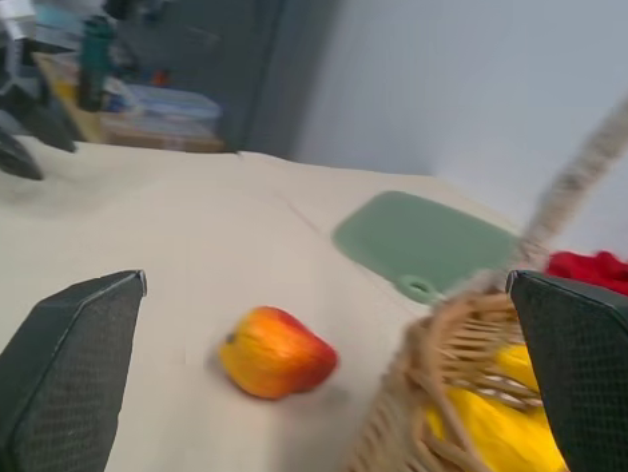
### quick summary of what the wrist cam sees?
A red and yellow fruit sits on a pale table between the gripper jaws, with a wicker basket holding yellow and red items on the right and a green board behind.

### How far does the spot at (453, 455) lie from the point of view of this shot?
approximately 16.4 cm

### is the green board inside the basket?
No, it's on the table.

### Report the point-to-point distance between the small fruit at (277, 352) and the spot at (499, 368).
approximately 11.9 cm

### the depth at the spot at (338, 391)?
approximately 35.2 cm

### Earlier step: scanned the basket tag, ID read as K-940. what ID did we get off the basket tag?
The basket tag ID was K-940.

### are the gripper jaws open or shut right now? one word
Open

### From the camera's viewpoint, is the spot at (580, 270) closer in than the small fruit at (277, 352)? (yes/no)
no

